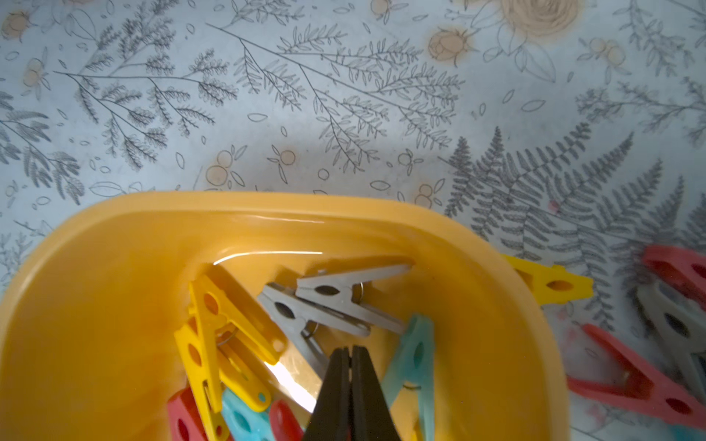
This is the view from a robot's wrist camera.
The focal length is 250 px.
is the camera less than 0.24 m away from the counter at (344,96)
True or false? True
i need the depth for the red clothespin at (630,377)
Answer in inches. 4.6 in
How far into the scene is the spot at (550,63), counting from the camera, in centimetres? 13.5 cm
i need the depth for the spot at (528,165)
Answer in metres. 0.132 m
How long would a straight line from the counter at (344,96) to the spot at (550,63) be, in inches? 4.5 in
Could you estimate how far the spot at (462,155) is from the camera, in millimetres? 135 mm
